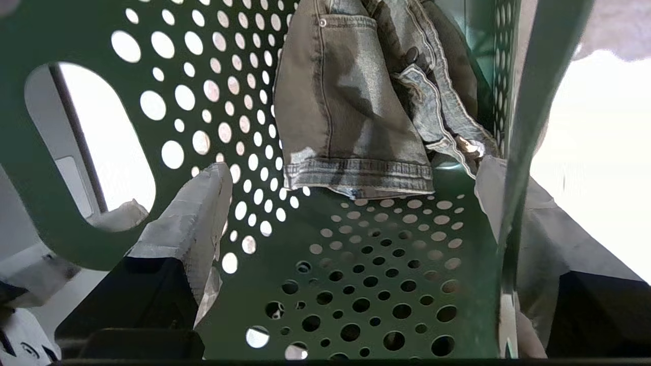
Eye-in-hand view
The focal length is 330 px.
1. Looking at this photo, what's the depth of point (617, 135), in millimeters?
Around 345 mm
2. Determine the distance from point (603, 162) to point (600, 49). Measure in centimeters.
Around 12.1 cm
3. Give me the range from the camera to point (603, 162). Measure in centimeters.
Around 35.9 cm
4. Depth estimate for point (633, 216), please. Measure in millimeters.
Around 367 mm
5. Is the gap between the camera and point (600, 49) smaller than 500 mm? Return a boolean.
True
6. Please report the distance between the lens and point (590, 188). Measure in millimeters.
Around 374 mm
